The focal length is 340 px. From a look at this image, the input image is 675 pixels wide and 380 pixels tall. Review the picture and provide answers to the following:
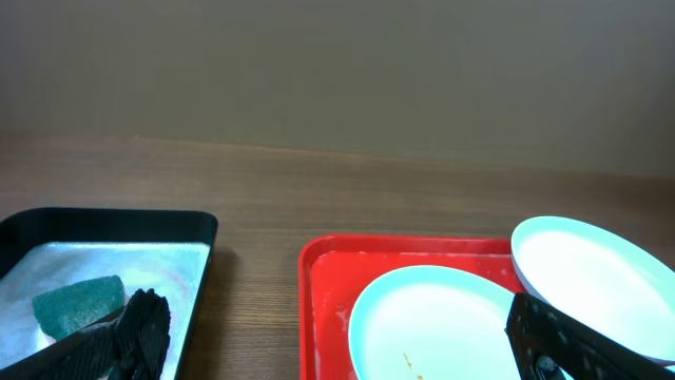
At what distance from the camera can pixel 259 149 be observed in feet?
1.893

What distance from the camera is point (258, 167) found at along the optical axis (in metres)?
0.525

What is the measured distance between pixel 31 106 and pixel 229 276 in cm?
47.3

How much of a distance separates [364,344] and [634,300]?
1.003 feet

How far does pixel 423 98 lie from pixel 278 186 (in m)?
0.288

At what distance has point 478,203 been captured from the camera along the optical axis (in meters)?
0.508

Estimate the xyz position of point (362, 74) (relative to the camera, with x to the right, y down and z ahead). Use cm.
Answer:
(3.8, -18.6, 54.7)

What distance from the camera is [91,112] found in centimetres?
54.1

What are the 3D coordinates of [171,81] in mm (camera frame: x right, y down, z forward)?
(-259, -169, 528)

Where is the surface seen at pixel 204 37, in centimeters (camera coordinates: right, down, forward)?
(-19.7, -22.4, 49.8)

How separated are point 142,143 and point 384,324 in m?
0.477

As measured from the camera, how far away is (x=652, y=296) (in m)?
0.363

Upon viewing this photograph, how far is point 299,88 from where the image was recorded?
1.808ft

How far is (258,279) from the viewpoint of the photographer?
12.97 inches

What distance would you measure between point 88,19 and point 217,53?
17.6 cm

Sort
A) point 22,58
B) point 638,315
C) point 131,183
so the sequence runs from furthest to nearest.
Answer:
point 22,58
point 131,183
point 638,315

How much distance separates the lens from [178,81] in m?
0.529

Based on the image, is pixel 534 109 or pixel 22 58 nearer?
pixel 22 58

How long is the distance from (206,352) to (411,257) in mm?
224

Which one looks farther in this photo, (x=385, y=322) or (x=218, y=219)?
(x=218, y=219)

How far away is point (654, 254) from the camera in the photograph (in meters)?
0.447

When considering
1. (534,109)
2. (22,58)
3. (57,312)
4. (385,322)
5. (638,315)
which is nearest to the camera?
(57,312)

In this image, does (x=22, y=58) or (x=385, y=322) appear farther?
(x=22, y=58)
